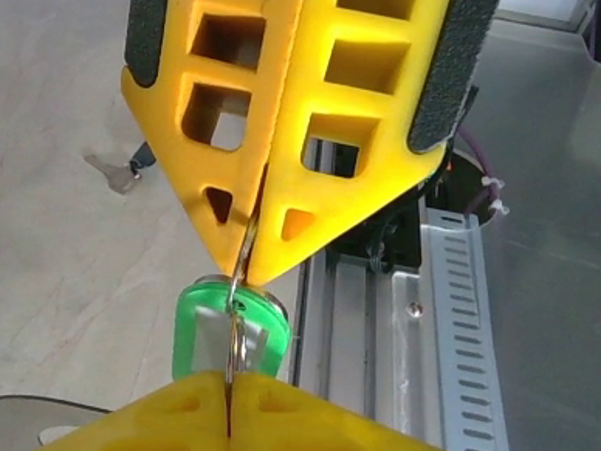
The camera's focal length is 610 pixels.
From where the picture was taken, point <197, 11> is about 8.6 centimetres away.
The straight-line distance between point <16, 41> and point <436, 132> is 56.8 centimetres.
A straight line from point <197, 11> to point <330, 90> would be 2.3 centimetres long.
